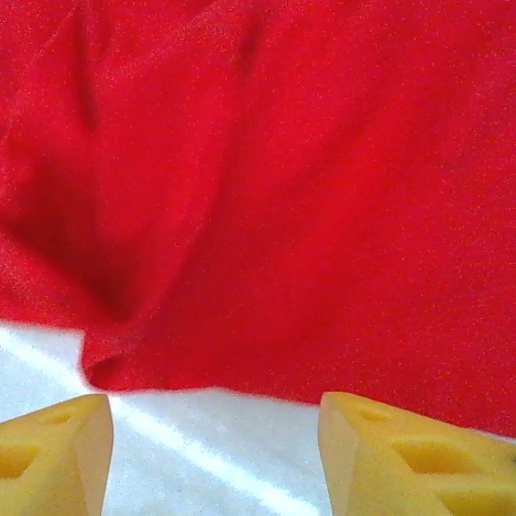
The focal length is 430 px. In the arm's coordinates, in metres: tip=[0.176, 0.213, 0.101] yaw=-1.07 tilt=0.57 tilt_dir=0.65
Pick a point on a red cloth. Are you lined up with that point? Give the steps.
Red cloth: pixel (282, 191)
Spot straight below the gripper: (232, 362)
Error right in the picture ≈ 0.021 m
Error up in the picture ≈ 0.067 m
Picture right, in the arm's axes = (cos(yaw), sin(yaw)) = (cos(-1.07), sin(-1.07)) = (0.480, -0.877)
Picture up, in the arm's axes = (-sin(yaw), cos(yaw)) = (0.877, 0.480)
Move = error right × picture right + error up × picture up = 0.021 × (0.480, -0.877) + 0.067 × (0.877, 0.480) = (0.069, 0.014) m
Target = tip + move = (0.176, 0.213) + (0.069, 0.014) = (0.245, 0.227) m
Length of the move = √(0.069² + 0.014²) = 0.070 m
Lined up (within 0.02 m)? 0.070 ≥ 0.02, so no
